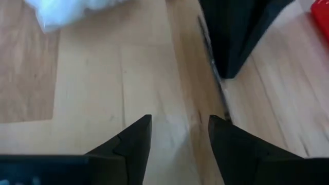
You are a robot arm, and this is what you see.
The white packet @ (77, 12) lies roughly 103mm from the fingertips.
